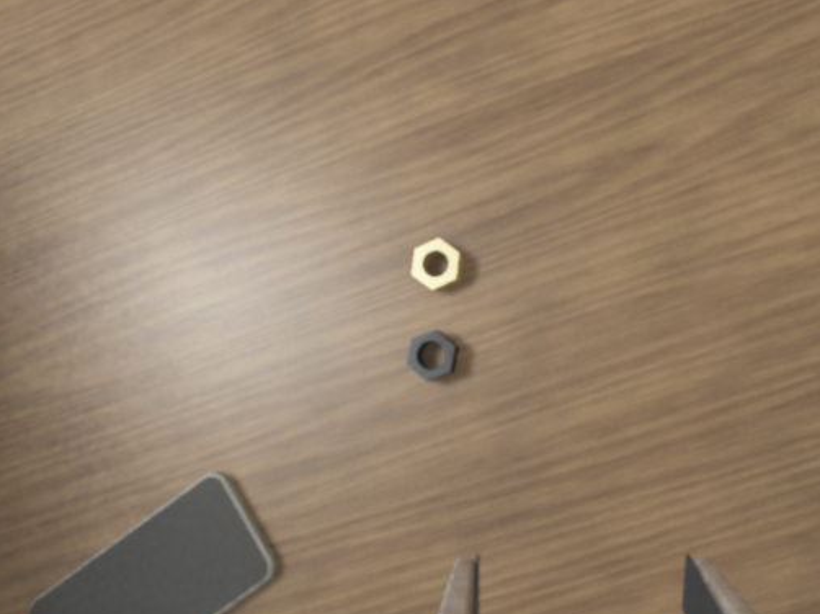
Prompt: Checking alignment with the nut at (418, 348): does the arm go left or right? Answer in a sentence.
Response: For the nut at (418, 348), it's left.

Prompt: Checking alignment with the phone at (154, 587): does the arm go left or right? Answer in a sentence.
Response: For the phone at (154, 587), it's left.

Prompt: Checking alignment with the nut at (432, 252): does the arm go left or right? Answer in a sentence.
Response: For the nut at (432, 252), it's left.

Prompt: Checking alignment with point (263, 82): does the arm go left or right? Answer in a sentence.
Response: For point (263, 82), it's left.

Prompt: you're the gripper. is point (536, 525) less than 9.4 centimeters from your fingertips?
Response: Nope

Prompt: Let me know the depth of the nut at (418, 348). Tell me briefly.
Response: Around 35.6 centimeters.

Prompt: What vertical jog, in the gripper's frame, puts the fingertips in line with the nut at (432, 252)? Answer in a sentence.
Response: I'd say 4.2 centimeters up.

